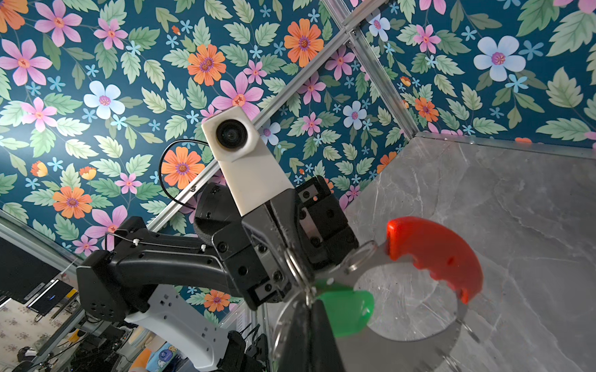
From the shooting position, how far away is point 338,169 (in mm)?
809

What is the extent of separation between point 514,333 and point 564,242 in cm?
14.9

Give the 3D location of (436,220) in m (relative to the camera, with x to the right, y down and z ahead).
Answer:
(0.305, 0.072, 0.492)

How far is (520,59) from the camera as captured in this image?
379mm

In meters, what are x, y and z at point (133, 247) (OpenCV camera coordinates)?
(-0.222, 0.078, 0.315)

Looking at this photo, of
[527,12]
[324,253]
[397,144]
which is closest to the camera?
[324,253]

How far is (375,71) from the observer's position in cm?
71.0

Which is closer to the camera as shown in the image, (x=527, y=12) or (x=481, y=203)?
(x=527, y=12)

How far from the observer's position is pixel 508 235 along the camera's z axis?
1.234ft

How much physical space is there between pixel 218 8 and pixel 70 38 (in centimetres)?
36.5

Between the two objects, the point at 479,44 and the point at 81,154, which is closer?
the point at 479,44

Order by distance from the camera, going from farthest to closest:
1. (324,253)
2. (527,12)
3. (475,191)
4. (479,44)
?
(475,191) > (479,44) > (527,12) > (324,253)

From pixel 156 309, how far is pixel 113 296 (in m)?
0.090

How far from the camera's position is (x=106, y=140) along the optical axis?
2.116ft

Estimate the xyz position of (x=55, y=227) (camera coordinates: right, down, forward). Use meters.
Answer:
(-0.695, 0.112, 0.675)

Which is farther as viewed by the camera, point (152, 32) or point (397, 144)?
point (397, 144)

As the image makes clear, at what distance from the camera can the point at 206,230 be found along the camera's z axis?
249 mm

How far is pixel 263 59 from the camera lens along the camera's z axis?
66.7cm

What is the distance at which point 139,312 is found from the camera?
1.193ft

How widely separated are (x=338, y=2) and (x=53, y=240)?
1.043 meters

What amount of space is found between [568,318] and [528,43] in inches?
14.98

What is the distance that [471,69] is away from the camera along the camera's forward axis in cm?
46.5

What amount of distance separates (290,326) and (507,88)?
587mm
